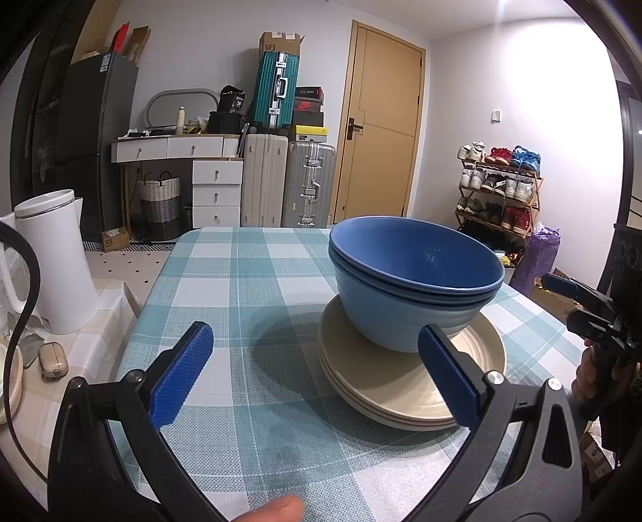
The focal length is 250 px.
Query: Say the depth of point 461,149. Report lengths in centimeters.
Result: The camera is 193 cm from point 461,149.
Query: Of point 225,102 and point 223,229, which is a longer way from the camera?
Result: Point 225,102 is further away.
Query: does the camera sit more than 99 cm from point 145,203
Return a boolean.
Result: True
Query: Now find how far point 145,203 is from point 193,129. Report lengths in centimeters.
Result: ~74 cm
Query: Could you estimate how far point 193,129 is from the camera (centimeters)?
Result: Roughly 167 cm from the viewpoint.
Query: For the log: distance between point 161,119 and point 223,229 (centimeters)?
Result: The distance is about 208 cm.
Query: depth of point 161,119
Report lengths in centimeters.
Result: Roughly 181 cm from the viewpoint.
